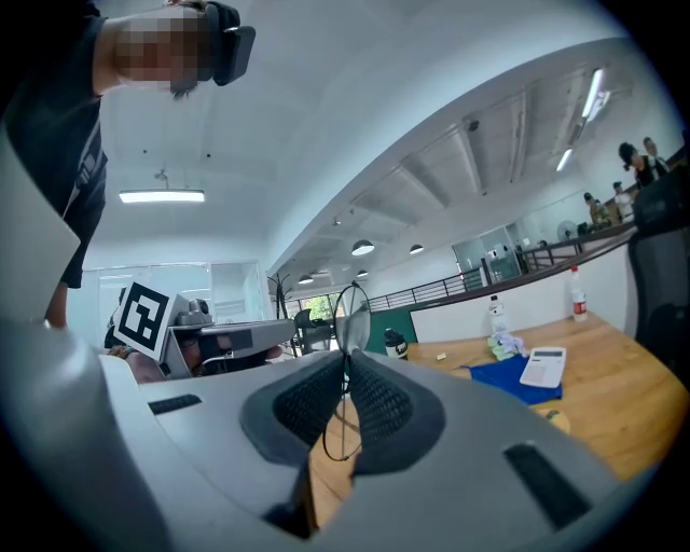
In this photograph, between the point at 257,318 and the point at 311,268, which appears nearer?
the point at 257,318

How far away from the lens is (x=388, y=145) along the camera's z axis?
3.292 feet

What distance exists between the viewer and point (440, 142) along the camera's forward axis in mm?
2416

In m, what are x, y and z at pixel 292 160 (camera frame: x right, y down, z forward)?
(-0.828, -1.722, 2.128)

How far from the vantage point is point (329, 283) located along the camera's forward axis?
6.077 meters

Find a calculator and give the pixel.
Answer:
[541,368]

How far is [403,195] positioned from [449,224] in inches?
91.62

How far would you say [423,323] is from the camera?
0.887 metres

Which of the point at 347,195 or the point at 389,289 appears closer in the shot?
the point at 347,195

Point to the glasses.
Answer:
(353,312)

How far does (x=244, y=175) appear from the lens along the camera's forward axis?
2.313 m

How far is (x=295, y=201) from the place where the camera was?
2096mm

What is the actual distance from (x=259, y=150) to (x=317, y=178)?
1362 mm

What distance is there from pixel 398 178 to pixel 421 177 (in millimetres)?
645

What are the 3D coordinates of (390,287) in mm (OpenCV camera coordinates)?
(1899, 629, 6893)

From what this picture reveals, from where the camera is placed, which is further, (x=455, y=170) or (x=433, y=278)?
(x=433, y=278)

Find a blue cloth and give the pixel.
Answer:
[506, 381]

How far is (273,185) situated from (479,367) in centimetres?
349.1

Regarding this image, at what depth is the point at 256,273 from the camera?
116.97 inches

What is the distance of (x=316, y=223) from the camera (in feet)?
6.176
